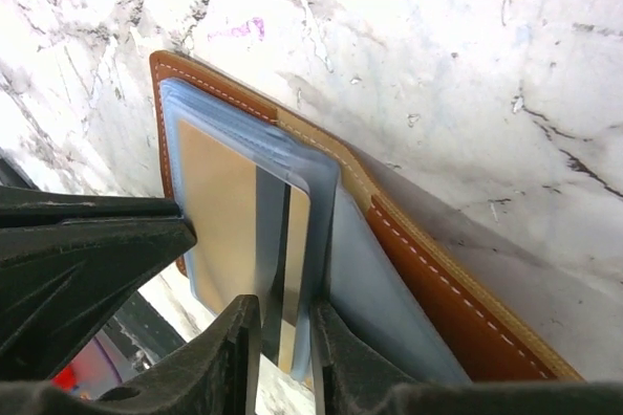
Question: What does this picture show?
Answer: It shows a close-up of black gripper fingers at a blue, tan and brown stitched item, likely a wallet, on a marble-patterned surface.

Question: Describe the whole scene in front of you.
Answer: My black gripper fingers are around a light blue and tan item, which looks like part of an open wallet with brown trim and pale stitching. It rests on a white and grey marble-patterned surface. A bit of something red and some dark shapes show at the lower left.

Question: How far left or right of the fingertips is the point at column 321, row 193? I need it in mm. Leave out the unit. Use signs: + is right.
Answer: 11

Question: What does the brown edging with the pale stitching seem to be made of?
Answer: It looks like leather or imitation leather.

